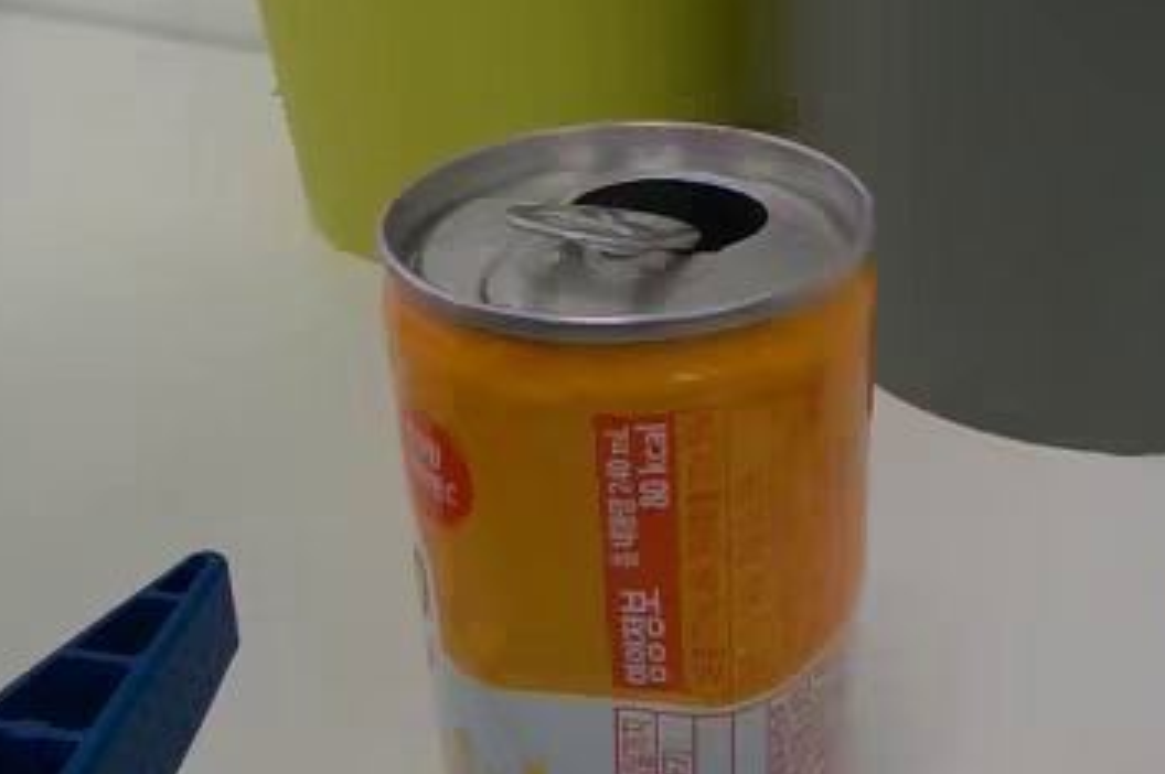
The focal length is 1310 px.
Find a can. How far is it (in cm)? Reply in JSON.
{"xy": [640, 659], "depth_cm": 12.8}
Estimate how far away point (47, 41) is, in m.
0.70
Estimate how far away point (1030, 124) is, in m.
0.29
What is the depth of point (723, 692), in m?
0.13
